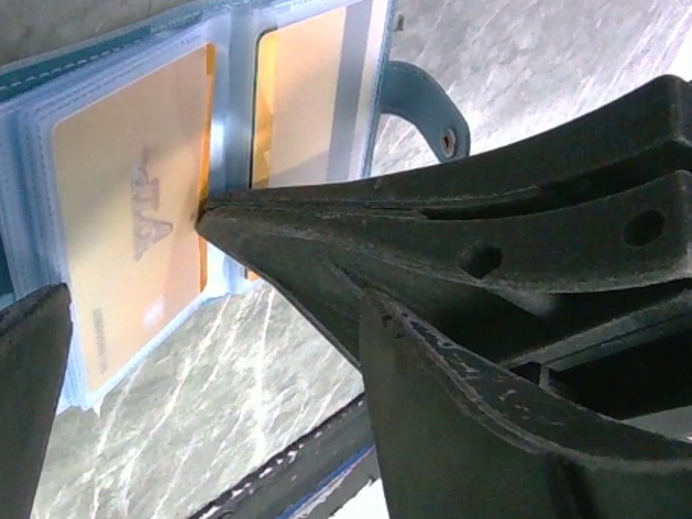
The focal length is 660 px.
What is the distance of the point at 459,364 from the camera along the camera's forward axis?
4.03 inches

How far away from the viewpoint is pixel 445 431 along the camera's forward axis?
94 millimetres

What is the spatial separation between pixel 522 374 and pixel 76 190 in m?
0.111

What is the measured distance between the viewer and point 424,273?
0.172 m

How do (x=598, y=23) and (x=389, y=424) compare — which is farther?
(x=598, y=23)

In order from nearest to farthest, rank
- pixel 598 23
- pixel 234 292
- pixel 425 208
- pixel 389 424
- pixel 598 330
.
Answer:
pixel 389 424 < pixel 598 330 < pixel 425 208 < pixel 234 292 < pixel 598 23

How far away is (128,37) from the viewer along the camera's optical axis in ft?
0.452

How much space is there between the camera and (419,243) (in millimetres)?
160

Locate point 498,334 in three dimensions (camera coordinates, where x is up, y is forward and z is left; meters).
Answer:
(-0.018, 0.169, -0.036)

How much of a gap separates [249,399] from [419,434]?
194mm

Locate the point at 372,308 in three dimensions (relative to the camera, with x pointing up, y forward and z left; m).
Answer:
(-0.010, 0.139, -0.005)

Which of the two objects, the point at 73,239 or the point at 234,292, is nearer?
the point at 73,239

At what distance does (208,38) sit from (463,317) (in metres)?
0.096

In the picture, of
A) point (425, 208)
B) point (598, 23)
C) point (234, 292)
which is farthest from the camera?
point (598, 23)

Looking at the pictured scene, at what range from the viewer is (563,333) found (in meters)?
0.151

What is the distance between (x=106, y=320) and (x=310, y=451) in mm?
240

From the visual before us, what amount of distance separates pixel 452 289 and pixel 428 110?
8.2cm

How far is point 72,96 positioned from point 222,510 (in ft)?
0.847

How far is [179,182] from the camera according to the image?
0.168m

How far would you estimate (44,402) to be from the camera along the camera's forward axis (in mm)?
124

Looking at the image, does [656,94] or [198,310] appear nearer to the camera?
[656,94]

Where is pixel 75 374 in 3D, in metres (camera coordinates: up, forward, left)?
(-0.030, 0.163, 0.070)

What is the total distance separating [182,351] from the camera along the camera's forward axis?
0.745 feet
